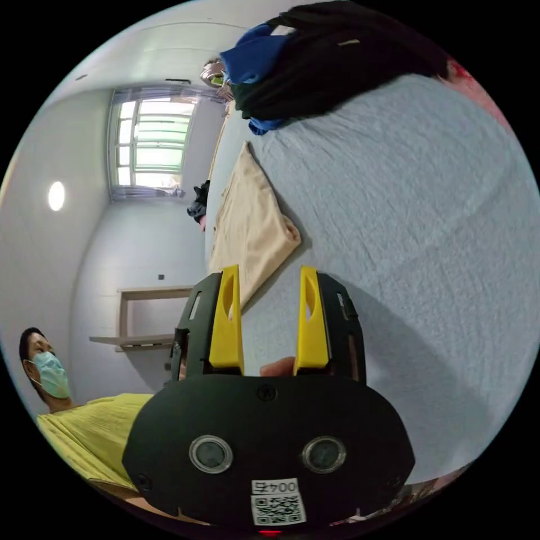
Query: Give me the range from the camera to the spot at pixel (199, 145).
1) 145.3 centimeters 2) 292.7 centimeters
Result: 2
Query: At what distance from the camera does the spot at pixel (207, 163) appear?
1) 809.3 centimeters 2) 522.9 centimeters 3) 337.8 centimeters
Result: 3
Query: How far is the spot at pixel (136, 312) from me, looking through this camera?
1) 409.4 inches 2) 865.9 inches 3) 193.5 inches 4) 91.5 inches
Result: 4
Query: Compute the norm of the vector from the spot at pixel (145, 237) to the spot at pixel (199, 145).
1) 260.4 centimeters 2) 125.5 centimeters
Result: 1
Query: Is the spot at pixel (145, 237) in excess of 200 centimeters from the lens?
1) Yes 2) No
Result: 1
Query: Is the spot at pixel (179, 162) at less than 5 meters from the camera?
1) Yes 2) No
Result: 1
